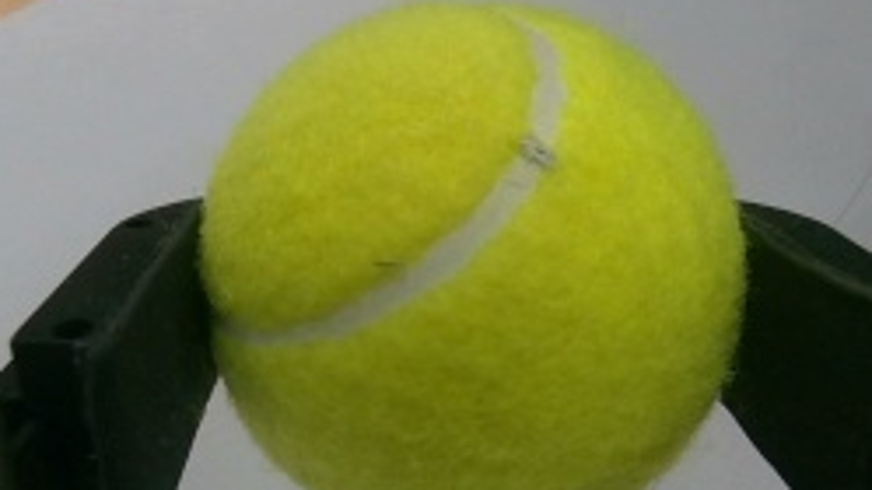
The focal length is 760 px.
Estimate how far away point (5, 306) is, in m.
0.226
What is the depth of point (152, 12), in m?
0.309
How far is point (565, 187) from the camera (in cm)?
7.8
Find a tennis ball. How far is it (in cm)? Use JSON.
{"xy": [471, 236], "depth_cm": 7.7}
